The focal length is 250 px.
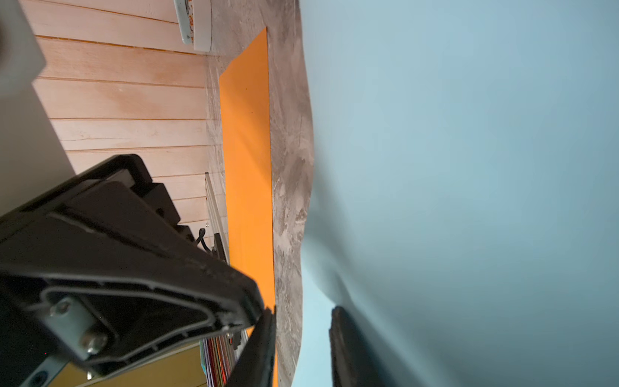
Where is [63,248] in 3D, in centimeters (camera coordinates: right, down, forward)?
(-7.5, 1.6, 7.6)

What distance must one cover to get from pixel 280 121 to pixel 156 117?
51.7 cm

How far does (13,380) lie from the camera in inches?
3.34

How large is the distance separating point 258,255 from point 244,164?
3.31 inches

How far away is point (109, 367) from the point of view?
0.09m

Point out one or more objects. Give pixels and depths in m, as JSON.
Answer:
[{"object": "pale case", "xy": [201, 11], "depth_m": 0.334}]

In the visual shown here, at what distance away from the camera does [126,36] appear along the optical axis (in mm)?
451

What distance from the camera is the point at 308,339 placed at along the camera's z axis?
0.13m

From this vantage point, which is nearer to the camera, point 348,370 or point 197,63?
point 348,370

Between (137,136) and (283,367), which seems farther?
(137,136)

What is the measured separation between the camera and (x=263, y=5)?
15.4 centimetres

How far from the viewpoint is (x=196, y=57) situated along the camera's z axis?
1.685 feet

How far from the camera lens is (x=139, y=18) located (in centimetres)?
44.6

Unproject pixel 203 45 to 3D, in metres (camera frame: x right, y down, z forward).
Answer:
(-0.161, -0.210, 0.365)

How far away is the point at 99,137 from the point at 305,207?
59.7cm

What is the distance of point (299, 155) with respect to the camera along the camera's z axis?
0.13 metres

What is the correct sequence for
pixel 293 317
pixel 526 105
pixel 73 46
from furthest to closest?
pixel 73 46, pixel 293 317, pixel 526 105

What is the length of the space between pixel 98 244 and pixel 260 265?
166 mm
